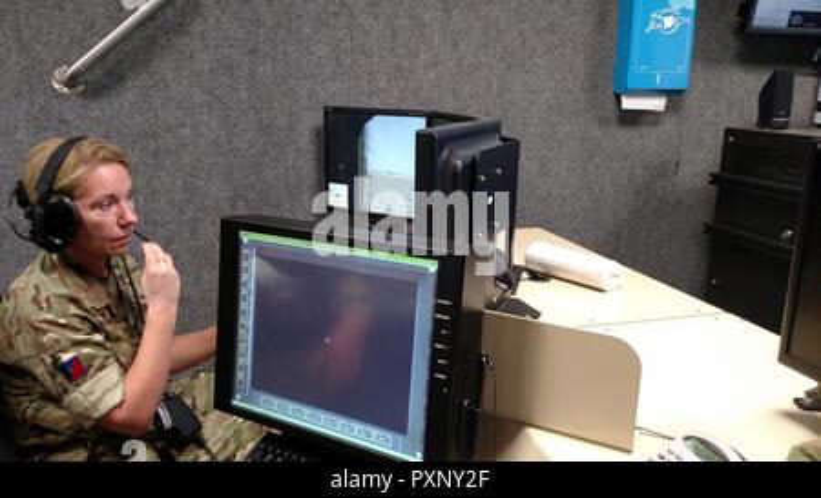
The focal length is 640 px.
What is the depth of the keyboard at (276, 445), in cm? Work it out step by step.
Edge pixels: (244, 458), (316, 458)
Physical size ≈ 8.3 cm
Apparent size = 316 − 244 = 72 px
Depth = focal length × physical size / apparent size = 640 × 8.3 / 72 = 73.8 cm
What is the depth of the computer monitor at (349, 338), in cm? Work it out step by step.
Edge pixels: (216, 343), (481, 343)
Physical size ≈ 27.2 cm
Apparent size = 481 − 216 = 265 px
Depth = focal length × physical size / apparent size = 640 × 27.2 / 265 = 65.7 cm
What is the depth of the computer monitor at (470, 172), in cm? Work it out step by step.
Edge pixels: (498, 120), (494, 279)
Physical size ≈ 22.0 cm
Apparent size = √((498 − 494)² + (279 − 120)²) = 159 px
Depth = focal length × physical size / apparent size = 640 × 22.0 / 159 = 88.6 cm
